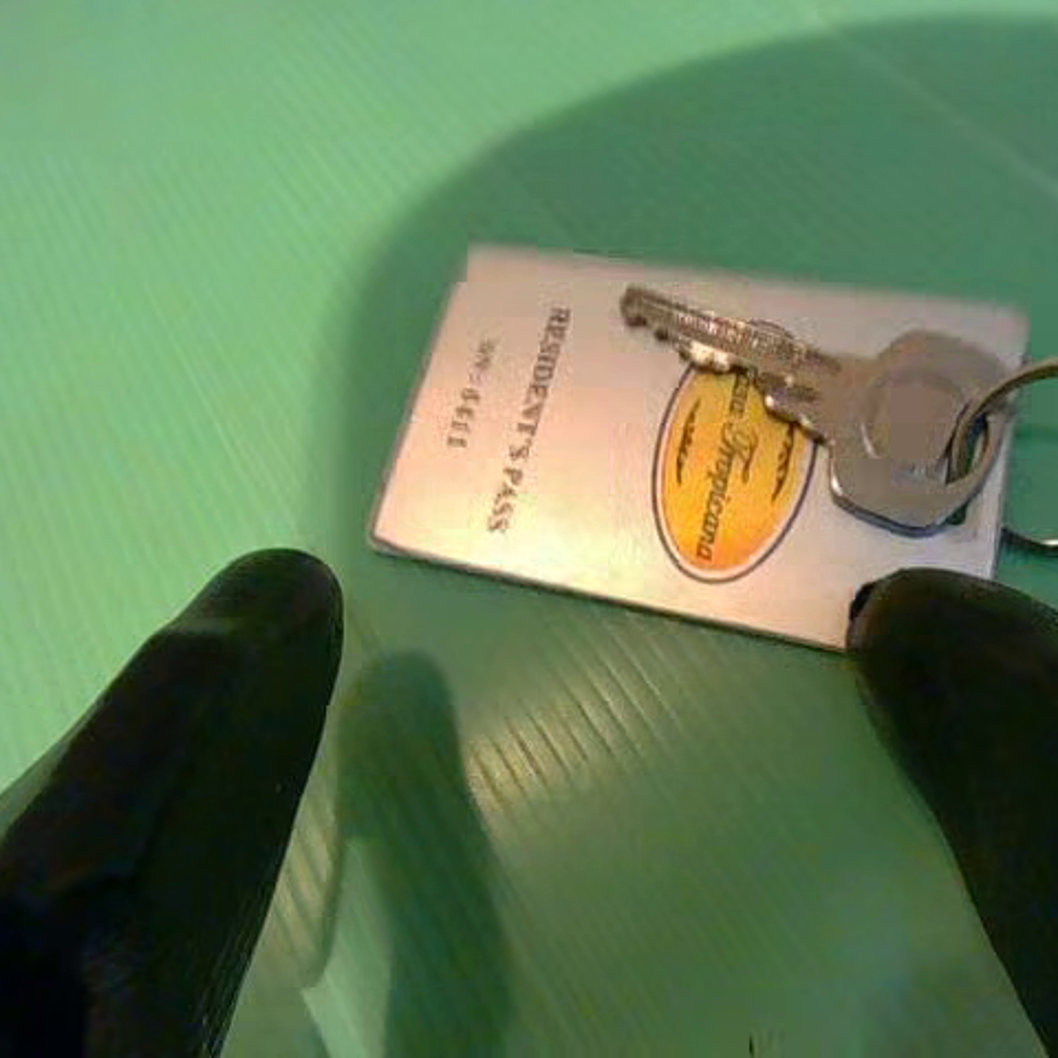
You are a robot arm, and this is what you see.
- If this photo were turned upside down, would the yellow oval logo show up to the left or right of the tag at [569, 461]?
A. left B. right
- A
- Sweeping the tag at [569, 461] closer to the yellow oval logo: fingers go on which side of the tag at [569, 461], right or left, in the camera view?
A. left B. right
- A
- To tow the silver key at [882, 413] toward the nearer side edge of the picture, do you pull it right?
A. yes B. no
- A
